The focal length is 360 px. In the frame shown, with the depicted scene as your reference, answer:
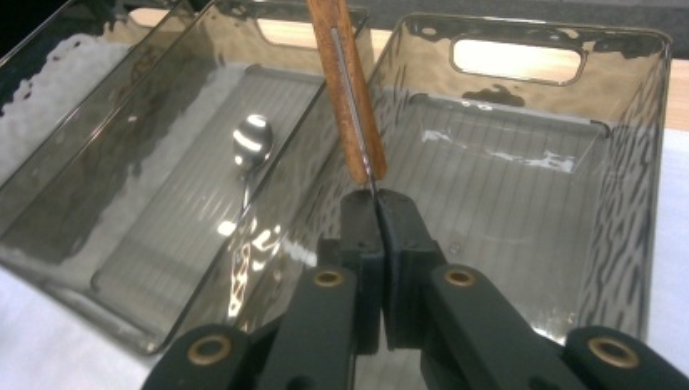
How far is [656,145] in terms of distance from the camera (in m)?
0.167

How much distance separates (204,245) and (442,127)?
0.690 ft

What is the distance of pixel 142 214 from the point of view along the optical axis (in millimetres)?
310

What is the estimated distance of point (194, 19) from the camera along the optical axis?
313mm

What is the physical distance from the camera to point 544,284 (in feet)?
0.715

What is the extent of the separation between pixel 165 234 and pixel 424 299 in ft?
0.897

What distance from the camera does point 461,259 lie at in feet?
0.772

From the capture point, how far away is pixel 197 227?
0.956ft

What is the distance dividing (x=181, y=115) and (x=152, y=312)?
0.168 meters

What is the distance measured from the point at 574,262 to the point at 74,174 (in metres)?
0.337

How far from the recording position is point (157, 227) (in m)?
0.299

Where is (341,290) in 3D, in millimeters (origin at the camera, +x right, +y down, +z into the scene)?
(-1, 18, 67)

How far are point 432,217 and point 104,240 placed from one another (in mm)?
257

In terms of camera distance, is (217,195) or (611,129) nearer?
(611,129)

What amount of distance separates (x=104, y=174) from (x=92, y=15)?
254mm

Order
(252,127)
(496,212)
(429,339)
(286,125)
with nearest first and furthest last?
(429,339), (496,212), (252,127), (286,125)

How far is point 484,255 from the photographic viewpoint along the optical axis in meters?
0.234

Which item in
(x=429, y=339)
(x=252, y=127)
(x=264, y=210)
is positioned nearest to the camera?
(x=429, y=339)

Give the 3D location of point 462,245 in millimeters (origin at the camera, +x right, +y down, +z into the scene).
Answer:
(78, 34, 240)

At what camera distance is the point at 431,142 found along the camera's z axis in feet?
0.940

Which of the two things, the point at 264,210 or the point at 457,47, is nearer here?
the point at 264,210

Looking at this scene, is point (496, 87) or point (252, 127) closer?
point (496, 87)

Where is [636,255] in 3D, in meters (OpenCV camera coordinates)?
(0.124, 0.026, 0.154)
